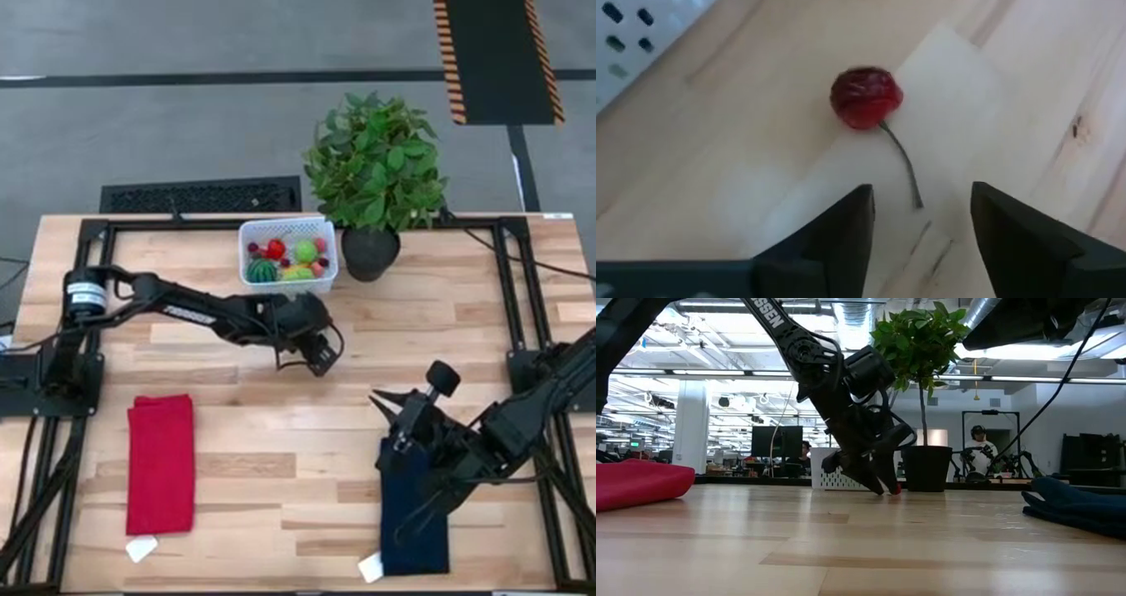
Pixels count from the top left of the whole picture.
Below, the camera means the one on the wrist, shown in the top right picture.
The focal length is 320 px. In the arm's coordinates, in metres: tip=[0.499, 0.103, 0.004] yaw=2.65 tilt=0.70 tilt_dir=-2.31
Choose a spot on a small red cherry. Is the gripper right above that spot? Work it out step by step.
Small red cherry: pixel (865, 99)
Going straight down, the gripper lands at: (915, 199)
Offset right in the picture: about -0.021 m
Offset up in the picture: about 0.028 m
Picture right, in the arm's axes = (cos(yaw), sin(yaw)) = (cos(2.65), sin(2.65)) = (-0.882, 0.472)
Picture up, in the arm's axes = (-sin(yaw), cos(yaw)) = (-0.472, -0.882)
Move = offset right * picture right + offset up * picture up = -0.021 * (-0.882, 0.472) + 0.028 * (-0.472, -0.882) = (0.005, -0.035) m
New position = tip + move = (0.499, 0.103) + (0.005, -0.035) = (0.504, 0.068) m
Length of the move = sqrt(0.005^2 + (-0.035)^2) = 0.035 m
Lined up (within 0.02 m)? 0.035 >= 0.02, so no
